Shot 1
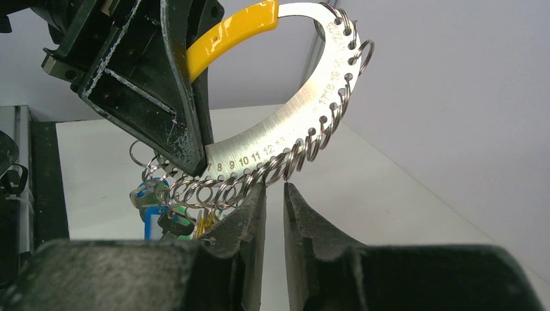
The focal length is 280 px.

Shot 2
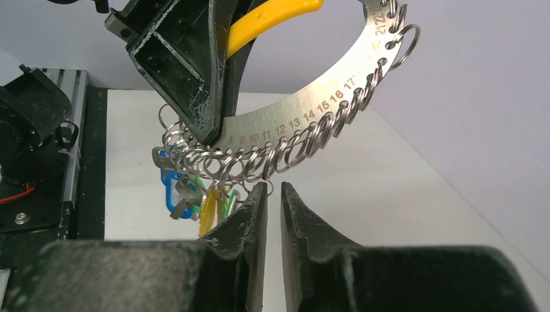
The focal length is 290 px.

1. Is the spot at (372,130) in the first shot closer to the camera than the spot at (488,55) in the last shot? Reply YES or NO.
NO.
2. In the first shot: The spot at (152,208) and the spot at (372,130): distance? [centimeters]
~66.7 cm.
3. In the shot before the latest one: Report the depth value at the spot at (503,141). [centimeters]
~52.2 cm.
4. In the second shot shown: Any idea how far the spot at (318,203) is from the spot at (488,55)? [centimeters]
~46.0 cm.
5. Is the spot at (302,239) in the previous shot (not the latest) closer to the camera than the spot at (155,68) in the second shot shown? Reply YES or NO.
YES.
